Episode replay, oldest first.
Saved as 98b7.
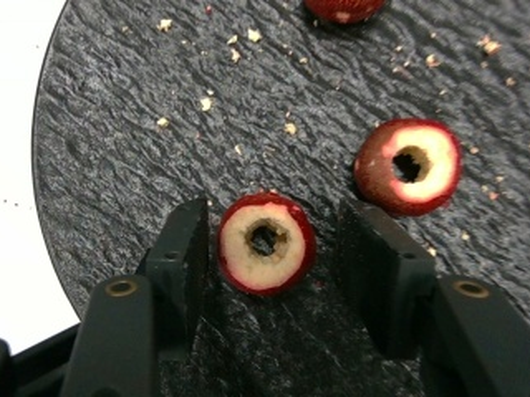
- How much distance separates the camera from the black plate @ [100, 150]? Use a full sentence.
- In camera coordinates, the black plate @ [100, 150] has a depth of 4.8 in.
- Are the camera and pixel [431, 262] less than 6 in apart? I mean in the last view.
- Yes
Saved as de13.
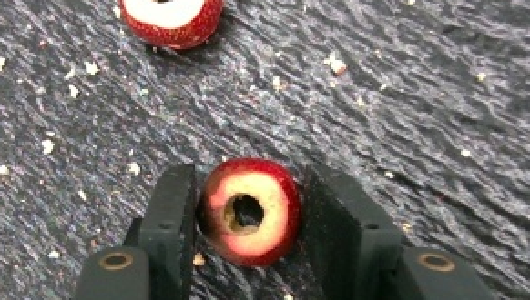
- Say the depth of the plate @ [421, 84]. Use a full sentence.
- The depth of the plate @ [421, 84] is 4.5 in.
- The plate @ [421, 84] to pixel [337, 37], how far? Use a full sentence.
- Between the plate @ [421, 84] and pixel [337, 37], the distance is 1.0 in.
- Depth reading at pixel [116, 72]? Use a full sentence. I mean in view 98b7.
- In camera coordinates, pixel [116, 72] has a depth of 4.9 in.
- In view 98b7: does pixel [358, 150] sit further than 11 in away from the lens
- No
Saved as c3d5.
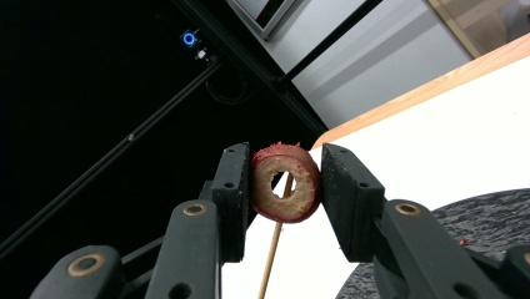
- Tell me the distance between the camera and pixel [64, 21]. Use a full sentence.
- The camera is separated from pixel [64, 21] by 44.8 in.
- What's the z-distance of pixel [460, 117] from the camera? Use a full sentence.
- Relative to the camera, pixel [460, 117] sits at a depth of 10.8 in.
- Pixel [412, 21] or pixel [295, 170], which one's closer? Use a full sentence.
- For pixel [295, 170] versus pixel [412, 21], closer to the camera is pixel [295, 170].
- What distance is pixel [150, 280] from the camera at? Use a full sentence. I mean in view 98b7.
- Along the camera's viewing axis, pixel [150, 280] is 2.7 in out.
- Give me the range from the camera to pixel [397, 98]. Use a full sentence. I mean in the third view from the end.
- Measured from the camera, pixel [397, 98] is 4.8 in away.
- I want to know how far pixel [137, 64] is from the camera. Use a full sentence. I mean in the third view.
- From the lens, pixel [137, 64] is about 49.9 in away.
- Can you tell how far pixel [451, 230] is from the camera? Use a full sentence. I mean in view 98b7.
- The depth of pixel [451, 230] is 4.6 in.
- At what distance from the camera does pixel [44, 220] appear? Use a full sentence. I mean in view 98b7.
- The distance between the camera and pixel [44, 220] comes out to 4.6 in.
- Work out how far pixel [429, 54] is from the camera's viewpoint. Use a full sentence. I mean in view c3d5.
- The distance between the lens and pixel [429, 54] is 49.2 in.
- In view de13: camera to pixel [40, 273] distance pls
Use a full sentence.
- Seen from the camera, pixel [40, 273] lies at a depth of 4.6 in.
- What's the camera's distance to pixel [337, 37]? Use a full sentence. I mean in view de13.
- Pixel [337, 37] sits 4.7 in from the camera.
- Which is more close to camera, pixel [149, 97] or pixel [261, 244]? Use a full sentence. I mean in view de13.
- Of the two, pixel [149, 97] and pixel [261, 244], the one nearest the camera is pixel [261, 244].
